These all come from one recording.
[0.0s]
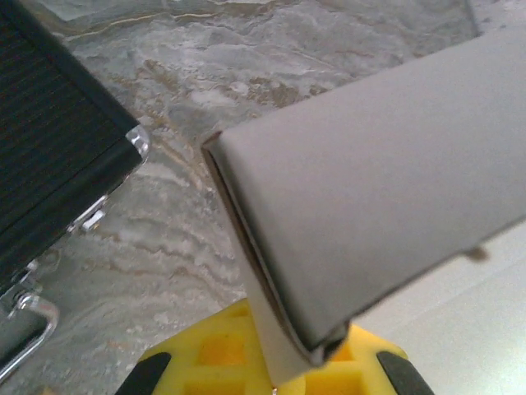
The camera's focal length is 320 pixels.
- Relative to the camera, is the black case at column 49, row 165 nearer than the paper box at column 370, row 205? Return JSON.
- {"value": false}
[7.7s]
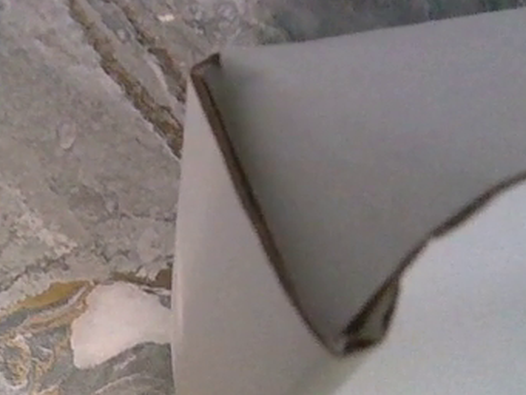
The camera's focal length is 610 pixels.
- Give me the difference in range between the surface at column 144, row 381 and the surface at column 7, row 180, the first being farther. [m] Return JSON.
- {"value_m": 0.028}
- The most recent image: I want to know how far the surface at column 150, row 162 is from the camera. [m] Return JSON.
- {"value_m": 0.094}
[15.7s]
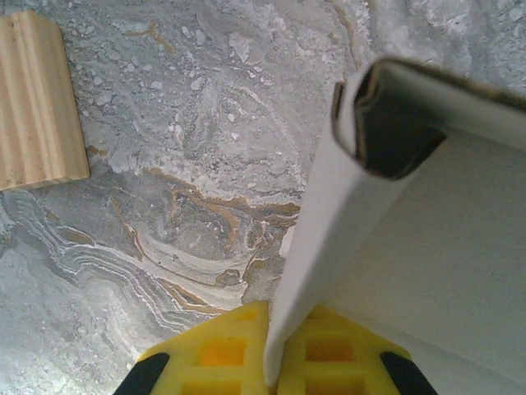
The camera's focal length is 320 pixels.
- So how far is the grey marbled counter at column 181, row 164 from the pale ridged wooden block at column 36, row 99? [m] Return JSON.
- {"value_m": 0.055}
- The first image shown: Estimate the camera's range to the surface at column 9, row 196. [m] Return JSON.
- {"value_m": 0.140}
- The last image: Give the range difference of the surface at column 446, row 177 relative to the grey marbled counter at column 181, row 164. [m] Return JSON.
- {"value_m": -0.021}
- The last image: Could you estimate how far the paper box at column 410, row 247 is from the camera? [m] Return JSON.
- {"value_m": 0.106}
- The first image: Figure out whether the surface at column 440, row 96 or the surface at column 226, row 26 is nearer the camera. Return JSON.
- {"value": "surface at column 440, row 96"}
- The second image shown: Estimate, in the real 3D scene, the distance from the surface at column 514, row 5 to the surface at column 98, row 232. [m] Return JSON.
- {"value_m": 0.079}
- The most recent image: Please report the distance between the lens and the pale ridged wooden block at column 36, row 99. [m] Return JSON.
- {"value_m": 0.113}
